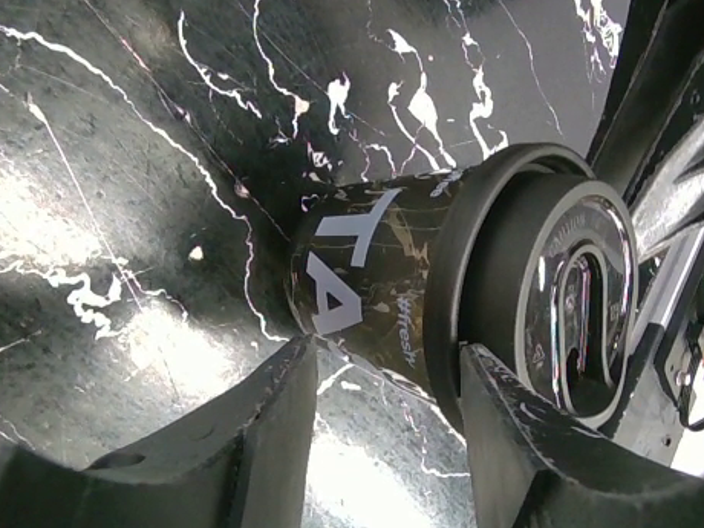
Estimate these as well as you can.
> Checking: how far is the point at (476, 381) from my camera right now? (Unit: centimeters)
12.2 cm.
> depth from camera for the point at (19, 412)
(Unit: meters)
0.171 m.
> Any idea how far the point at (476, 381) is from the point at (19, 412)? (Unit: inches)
5.1 in.
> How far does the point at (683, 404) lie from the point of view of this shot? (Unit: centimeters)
48.0 cm.
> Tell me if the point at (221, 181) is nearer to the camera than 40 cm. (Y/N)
Y.
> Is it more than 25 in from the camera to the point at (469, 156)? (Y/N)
N.
